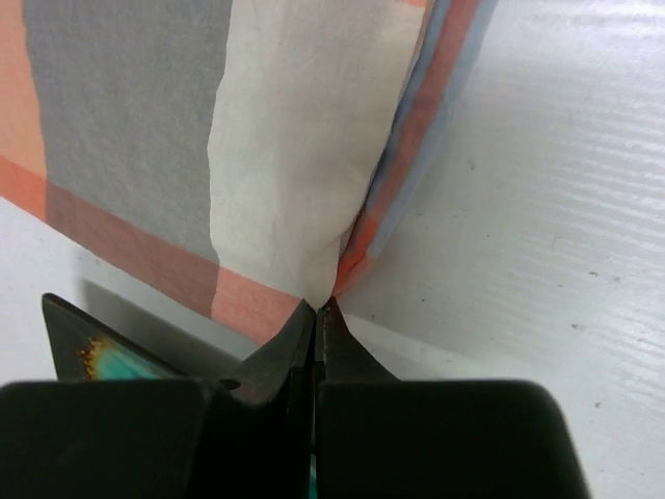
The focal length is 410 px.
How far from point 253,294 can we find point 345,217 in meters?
0.056

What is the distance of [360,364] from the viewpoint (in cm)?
8.6

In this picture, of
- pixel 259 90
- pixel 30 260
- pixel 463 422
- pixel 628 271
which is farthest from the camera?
pixel 30 260

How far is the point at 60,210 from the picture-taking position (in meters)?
0.198

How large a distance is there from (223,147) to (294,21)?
0.048 meters

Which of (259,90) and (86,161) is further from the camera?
(86,161)

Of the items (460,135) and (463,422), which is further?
(460,135)

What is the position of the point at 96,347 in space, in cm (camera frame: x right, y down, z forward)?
(-11.9, 4.7, 20.3)

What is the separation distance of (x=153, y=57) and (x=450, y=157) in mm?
106

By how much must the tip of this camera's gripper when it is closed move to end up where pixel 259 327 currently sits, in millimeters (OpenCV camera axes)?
(-25, 11, 18)

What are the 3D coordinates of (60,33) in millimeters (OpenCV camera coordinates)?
(-104, -83, 154)

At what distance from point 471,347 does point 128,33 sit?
0.514ft

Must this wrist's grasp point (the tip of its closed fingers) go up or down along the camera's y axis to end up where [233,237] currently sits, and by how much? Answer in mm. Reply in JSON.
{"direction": "up", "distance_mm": 25}

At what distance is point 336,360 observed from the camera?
8.8 cm

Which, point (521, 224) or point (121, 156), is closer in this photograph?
point (521, 224)

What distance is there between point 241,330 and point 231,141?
0.078 meters

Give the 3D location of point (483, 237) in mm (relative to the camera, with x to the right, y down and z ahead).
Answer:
(42, -4, 117)

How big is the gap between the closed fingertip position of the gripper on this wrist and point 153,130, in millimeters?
90

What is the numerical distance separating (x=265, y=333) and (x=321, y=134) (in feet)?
0.277

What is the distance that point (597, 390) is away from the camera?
117 mm

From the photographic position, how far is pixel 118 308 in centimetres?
21.3

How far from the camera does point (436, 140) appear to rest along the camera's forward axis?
0.112 m

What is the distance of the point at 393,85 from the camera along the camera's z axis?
110mm

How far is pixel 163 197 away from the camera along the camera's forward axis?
0.531 ft

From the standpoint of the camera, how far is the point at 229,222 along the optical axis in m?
0.153

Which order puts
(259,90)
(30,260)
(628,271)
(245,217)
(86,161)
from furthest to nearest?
(30,260) → (86,161) → (245,217) → (259,90) → (628,271)

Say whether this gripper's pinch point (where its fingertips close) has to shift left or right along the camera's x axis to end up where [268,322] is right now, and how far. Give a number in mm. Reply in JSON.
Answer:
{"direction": "left", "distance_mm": 21}
